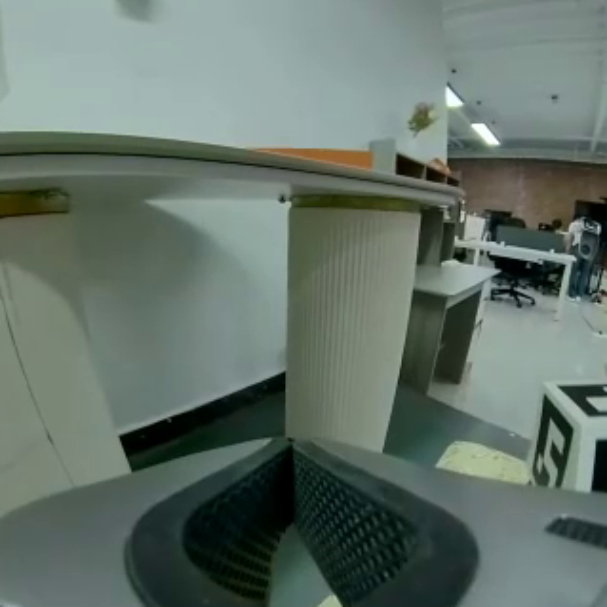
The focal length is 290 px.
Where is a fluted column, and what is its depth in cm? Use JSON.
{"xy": [351, 318], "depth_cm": 54.9}
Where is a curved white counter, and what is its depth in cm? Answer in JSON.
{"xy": [63, 164], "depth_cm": 16.8}
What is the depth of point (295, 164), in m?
0.318
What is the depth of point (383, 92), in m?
1.143
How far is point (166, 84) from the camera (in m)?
0.614
